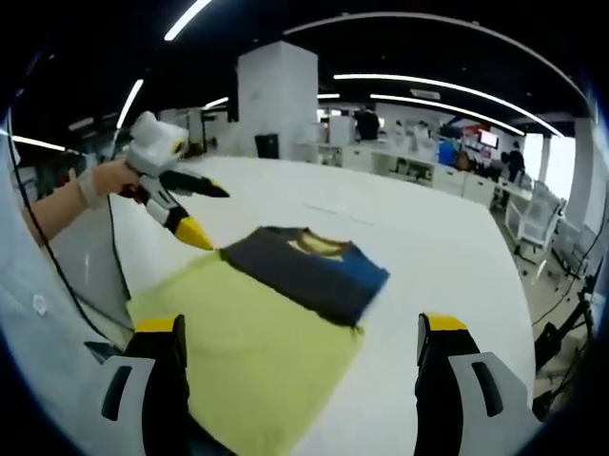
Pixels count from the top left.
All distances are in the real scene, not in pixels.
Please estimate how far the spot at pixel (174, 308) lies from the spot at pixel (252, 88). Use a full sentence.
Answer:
The direct distance between the spot at pixel (174, 308) and the spot at pixel (252, 88) works out to 348.7 cm.
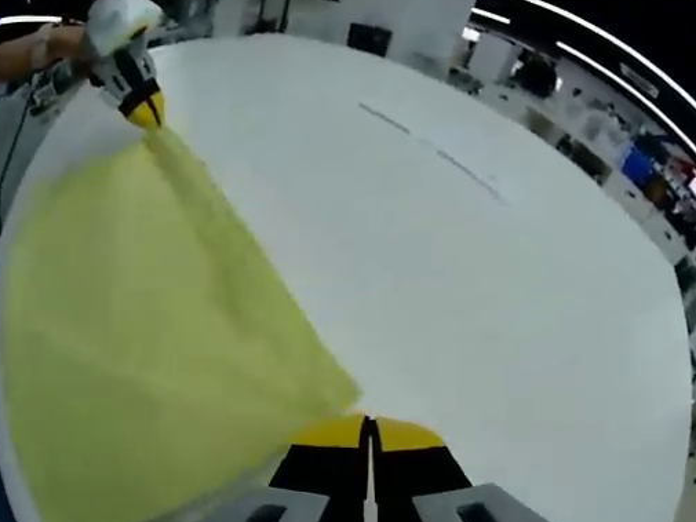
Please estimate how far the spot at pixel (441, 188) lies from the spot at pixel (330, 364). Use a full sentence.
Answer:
The direct distance between the spot at pixel (441, 188) and the spot at pixel (330, 364) works out to 23.0 cm.
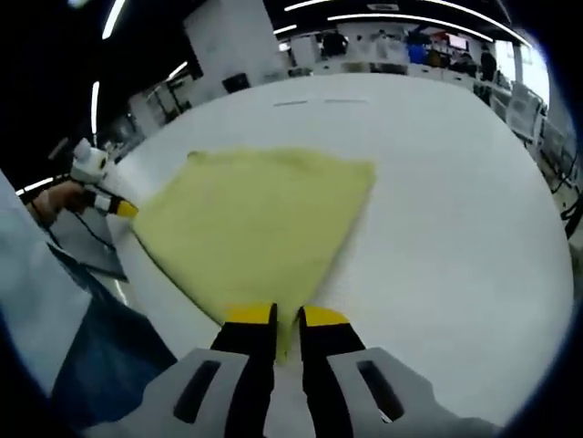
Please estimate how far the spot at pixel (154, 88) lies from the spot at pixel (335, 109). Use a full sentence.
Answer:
The direct distance between the spot at pixel (154, 88) and the spot at pixel (335, 109) works out to 672.3 cm.
